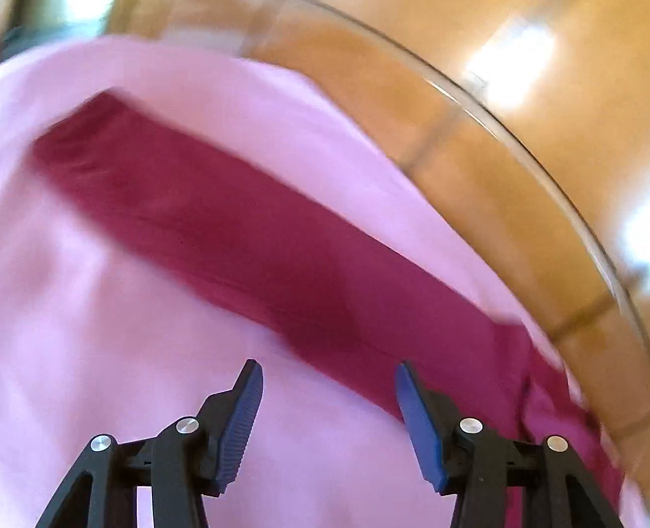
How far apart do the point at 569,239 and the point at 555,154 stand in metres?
0.133

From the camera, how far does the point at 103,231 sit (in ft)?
0.447

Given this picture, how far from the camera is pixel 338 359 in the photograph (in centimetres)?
16.8

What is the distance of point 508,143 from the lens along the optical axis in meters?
0.362

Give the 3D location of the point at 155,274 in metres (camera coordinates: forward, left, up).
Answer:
(0.142, 0.088, -0.004)

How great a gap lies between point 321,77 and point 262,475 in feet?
1.786

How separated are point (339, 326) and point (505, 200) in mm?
369

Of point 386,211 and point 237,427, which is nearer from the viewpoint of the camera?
point 237,427

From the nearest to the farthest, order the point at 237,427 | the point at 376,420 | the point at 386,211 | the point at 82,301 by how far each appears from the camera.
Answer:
the point at 237,427 < the point at 82,301 < the point at 376,420 < the point at 386,211

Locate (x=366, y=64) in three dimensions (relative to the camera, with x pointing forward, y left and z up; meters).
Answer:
(0.412, -0.064, 0.320)

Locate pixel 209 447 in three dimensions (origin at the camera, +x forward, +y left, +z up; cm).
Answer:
(6.5, 3.0, -4.6)

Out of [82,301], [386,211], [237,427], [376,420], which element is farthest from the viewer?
[386,211]

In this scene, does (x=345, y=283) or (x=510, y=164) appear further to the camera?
(x=510, y=164)

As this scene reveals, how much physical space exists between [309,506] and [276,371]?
0.232 ft

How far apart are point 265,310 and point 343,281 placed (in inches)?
2.27

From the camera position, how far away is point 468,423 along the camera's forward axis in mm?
69

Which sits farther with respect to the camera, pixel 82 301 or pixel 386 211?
pixel 386 211

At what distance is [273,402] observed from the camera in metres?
0.136

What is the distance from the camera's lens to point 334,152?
0.355m

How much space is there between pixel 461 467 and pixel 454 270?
0.303 metres

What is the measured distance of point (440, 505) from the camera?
0.134 m

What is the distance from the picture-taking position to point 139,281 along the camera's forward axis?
0.135m

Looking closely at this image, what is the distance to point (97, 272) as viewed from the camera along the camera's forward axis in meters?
0.124
